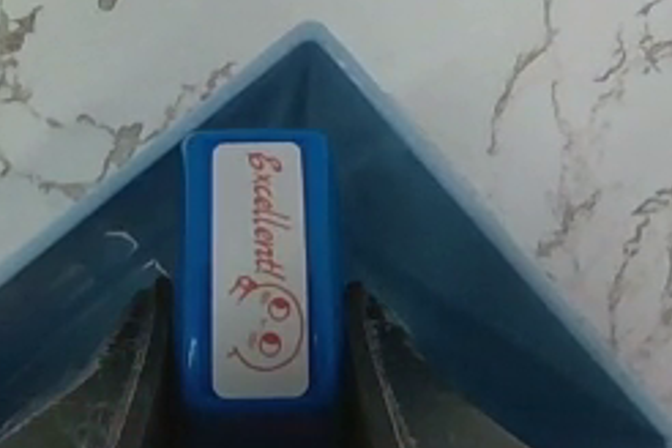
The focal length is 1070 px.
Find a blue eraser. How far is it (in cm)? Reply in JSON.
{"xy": [258, 280], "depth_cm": 12.3}
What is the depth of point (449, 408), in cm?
10.2
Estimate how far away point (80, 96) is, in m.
0.206
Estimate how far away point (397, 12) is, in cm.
21.8
